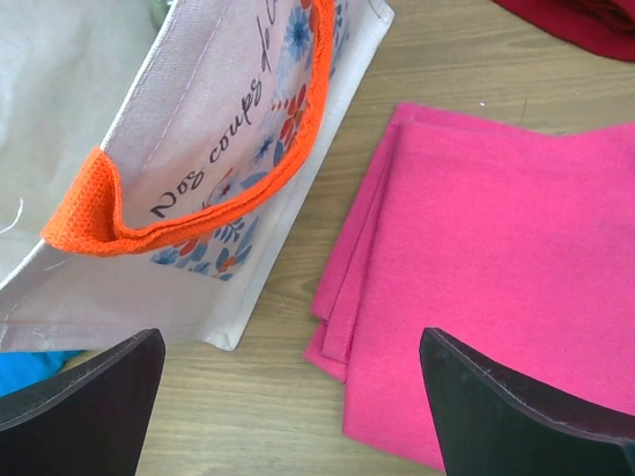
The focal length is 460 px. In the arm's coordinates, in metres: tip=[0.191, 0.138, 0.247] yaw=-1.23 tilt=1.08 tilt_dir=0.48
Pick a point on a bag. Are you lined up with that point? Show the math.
Bag: pixel (163, 236)
Going straight down, the gripper lands at: (366, 355)
Offset right in the image ~ -0.063 m
Offset up in the image ~ 0.047 m
Image right, in the arm's axes = (cos(yaw), sin(yaw)) = (cos(-1.23), sin(-1.23)) = (0.334, -0.942)
Image up, in the arm's axes = (-sin(yaw), cos(yaw)) = (0.942, 0.334)
Move = offset right * image right + offset up * image up = -0.063 * (0.334, -0.942) + 0.047 * (0.942, 0.334) = (0.023, 0.075) m
Target = tip + move = (0.191, 0.138) + (0.023, 0.075) = (0.214, 0.213) m
Distance to move = sqrt(0.023**2 + 0.075**2) = 0.078 m
Lined up (within 0.02 m)? 0.078 >= 0.02, so no
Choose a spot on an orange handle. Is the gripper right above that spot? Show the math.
Orange handle: pixel (87, 226)
Going straight down, the gripper lands at: (366, 355)
Offset right in the image ~ -0.072 m
Offset up in the image ~ 0.042 m
Image right, in the arm's axes = (cos(yaw), sin(yaw)) = (cos(-1.23), sin(-1.23)) = (0.334, -0.942)
Image up, in the arm's axes = (-sin(yaw), cos(yaw)) = (0.942, 0.334)
Move = offset right * image right + offset up * image up = -0.072 * (0.334, -0.942) + 0.042 * (0.942, 0.334) = (0.016, 0.082) m
Target = tip + move = (0.191, 0.138) + (0.016, 0.082) = (0.207, 0.220) m
Distance to move = sqrt(0.016**2 + 0.082**2) = 0.084 m
Lined up (within 0.02 m)? 0.084 >= 0.02, so no
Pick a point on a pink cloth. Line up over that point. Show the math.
Pink cloth: pixel (521, 242)
Going straight down, the gripper lands at: (366, 355)
Offset right in the image ~ 0.115 m
Offset up in the image ~ 0.080 m
Image right, in the arm's axes = (cos(yaw), sin(yaw)) = (cos(-1.23), sin(-1.23)) = (0.334, -0.942)
Image up, in the arm's axes = (-sin(yaw), cos(yaw)) = (0.942, 0.334)
Move = offset right * image right + offset up * image up = 0.115 * (0.334, -0.942) + 0.080 * (0.942, 0.334) = (0.114, -0.082) m
Target = tip + move = (0.191, 0.138) + (0.114, -0.082) = (0.305, 0.056) m
Distance to move = sqrt(0.114**2 + (-0.082)**2) = 0.140 m
Lined up before moving (within 0.02 m)? 0.140 >= 0.02, so no
